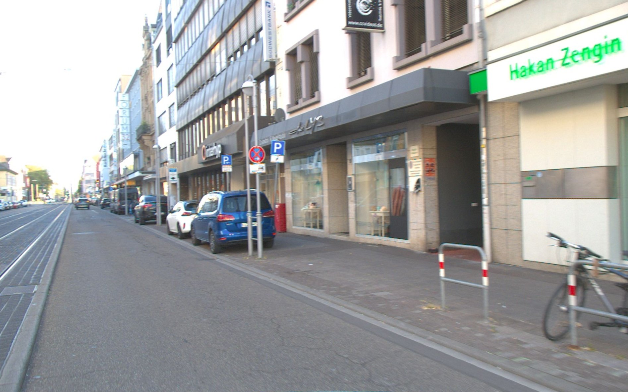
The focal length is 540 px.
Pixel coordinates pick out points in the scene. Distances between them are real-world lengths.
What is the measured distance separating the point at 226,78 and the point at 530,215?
22.4 meters

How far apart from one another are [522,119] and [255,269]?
20.4 feet

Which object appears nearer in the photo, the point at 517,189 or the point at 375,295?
the point at 375,295

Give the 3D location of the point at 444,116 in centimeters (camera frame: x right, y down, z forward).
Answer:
(297, -174, 1213)

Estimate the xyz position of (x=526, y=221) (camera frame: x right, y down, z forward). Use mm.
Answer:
(4006, 467, 10080)

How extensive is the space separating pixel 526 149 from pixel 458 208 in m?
3.51

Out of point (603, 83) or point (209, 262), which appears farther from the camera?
point (209, 262)

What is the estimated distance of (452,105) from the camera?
11681mm

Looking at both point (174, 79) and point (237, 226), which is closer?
point (237, 226)

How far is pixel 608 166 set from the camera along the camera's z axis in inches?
333

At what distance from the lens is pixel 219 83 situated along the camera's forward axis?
1206 inches

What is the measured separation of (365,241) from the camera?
603 inches

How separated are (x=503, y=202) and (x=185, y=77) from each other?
110ft

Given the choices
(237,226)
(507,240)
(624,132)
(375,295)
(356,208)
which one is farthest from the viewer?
(356,208)

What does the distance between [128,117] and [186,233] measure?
201 feet

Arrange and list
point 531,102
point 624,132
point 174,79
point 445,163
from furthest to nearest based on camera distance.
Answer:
1. point 174,79
2. point 445,163
3. point 531,102
4. point 624,132

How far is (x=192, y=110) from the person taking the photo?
3765cm

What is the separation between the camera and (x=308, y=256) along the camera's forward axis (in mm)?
13240

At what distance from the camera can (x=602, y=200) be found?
28.3ft

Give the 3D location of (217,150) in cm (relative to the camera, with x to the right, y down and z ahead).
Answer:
(-434, -198, 2421)

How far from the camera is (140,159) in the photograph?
6772 cm

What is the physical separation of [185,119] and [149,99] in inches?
822

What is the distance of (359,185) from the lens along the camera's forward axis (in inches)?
642
